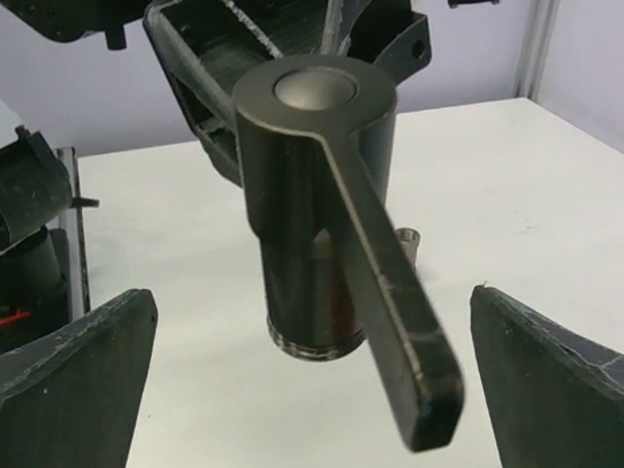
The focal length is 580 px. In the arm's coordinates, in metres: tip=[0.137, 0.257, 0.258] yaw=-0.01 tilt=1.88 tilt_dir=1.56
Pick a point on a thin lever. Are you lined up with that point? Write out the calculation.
Thin lever: pixel (314, 102)
Going straight down, the gripper lands at: (311, 298)
Error right in the picture ≈ -0.001 m
Error up in the picture ≈ -0.021 m, ignoring height (the point only appears above the landing spot because of the viewpoint)
Picture right, in the arm's axes = (cos(yaw), sin(yaw)) = (cos(-0.01), sin(-0.01)) = (1.000, -0.010)
Picture up, in the arm's axes = (-sin(yaw), cos(yaw)) = (0.010, 1.000)
Move = error right · picture right + error up · picture up = -0.001 · (1.000, -0.010) + (-0.021) · (0.010, 1.000) = (-0.001, -0.021) m
New position = tip + move = (0.137, 0.257) + (-0.001, -0.021) = (0.136, 0.236) m
Distance to move = √((-0.001)² + (-0.021)²) = 0.021 m
Lined up (within 0.02 m)? 0.021 ≥ 0.02, so no
